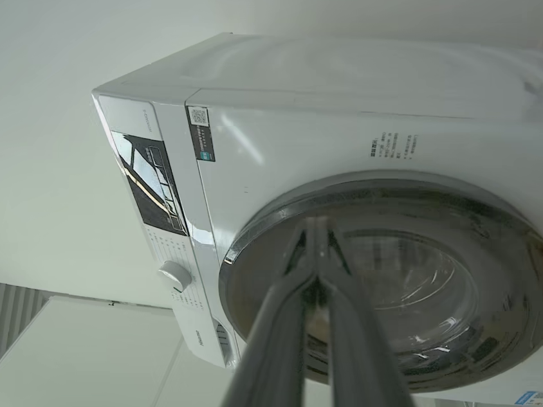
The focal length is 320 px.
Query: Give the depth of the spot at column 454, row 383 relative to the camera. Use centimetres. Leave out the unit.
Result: 50.9
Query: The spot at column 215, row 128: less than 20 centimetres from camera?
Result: no
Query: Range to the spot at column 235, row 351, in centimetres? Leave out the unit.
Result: 64.9
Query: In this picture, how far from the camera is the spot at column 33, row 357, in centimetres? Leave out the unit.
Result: 159.0
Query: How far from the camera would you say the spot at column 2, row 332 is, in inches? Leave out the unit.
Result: 81.1
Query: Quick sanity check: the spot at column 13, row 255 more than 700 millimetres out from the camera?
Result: yes
